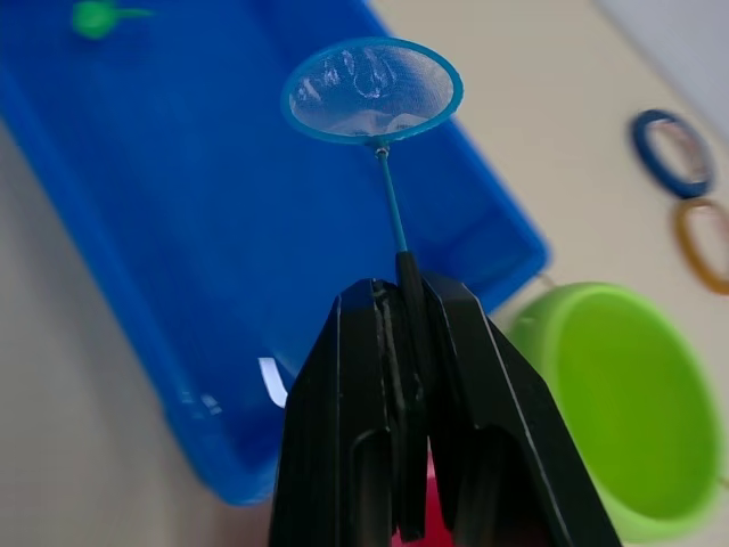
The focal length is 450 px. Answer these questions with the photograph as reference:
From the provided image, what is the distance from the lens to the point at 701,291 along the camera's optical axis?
38.3 cm

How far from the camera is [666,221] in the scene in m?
0.405

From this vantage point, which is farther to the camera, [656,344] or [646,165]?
[646,165]

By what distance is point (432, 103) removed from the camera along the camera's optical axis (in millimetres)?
182

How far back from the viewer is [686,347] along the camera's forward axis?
0.728ft

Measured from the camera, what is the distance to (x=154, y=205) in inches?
8.80

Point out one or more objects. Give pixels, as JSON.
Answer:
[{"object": "net", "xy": [373, 88]}]

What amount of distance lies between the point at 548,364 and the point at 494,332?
14.4 centimetres

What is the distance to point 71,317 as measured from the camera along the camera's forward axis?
0.188 metres

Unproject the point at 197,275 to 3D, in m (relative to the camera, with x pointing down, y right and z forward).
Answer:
(0.003, -0.082, 0.218)

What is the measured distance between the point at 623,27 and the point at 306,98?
523 mm

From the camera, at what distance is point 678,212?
0.418m

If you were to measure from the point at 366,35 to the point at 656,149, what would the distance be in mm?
343

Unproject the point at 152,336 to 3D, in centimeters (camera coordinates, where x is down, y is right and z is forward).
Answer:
(2.4, -7.5, 15.7)

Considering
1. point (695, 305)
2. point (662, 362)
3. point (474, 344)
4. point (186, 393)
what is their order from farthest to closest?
1. point (695, 305)
2. point (662, 362)
3. point (186, 393)
4. point (474, 344)

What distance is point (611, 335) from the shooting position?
237mm

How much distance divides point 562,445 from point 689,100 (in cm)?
61.7
